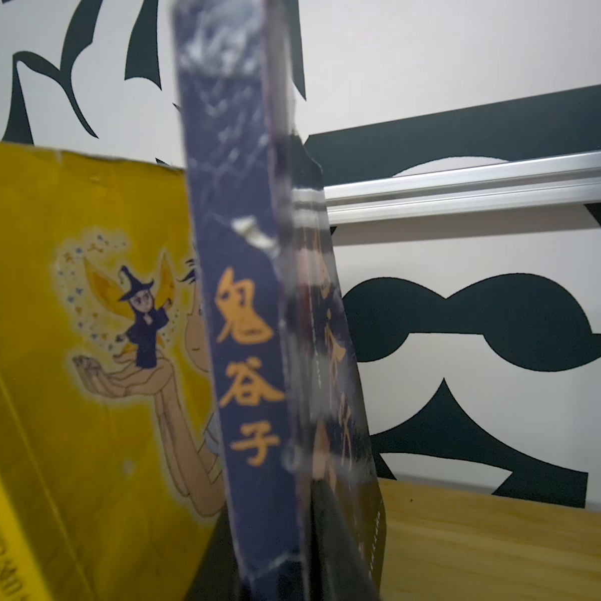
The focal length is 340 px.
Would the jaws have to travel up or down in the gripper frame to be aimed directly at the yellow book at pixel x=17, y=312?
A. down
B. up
B.

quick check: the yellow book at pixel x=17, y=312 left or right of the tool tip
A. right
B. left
B.

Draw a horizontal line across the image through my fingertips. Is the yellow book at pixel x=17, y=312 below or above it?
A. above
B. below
A.

